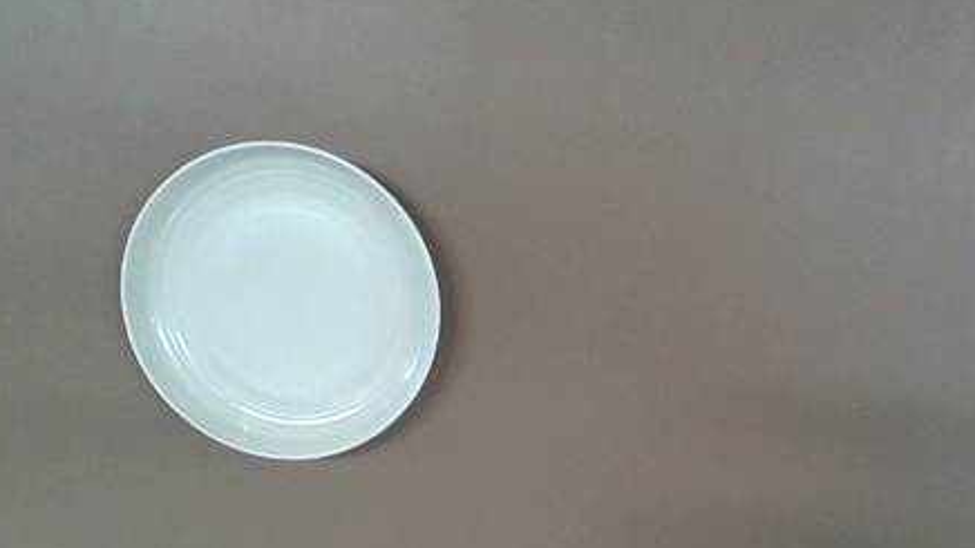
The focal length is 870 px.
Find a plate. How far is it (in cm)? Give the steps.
Pixel: (276, 271)
Endpoints: (163, 183), (397, 417)
Apparent span = sqrt((397 - 163)^2 + (417 - 183)^2) = 331 px
True span ≈ 19.9 cm
Distance from the camera = focal length * true span / apparent span = 870 * 19.9 / 331 = 52.3 cm
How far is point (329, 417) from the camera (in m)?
0.569
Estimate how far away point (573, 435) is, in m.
0.575
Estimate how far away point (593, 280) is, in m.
0.547
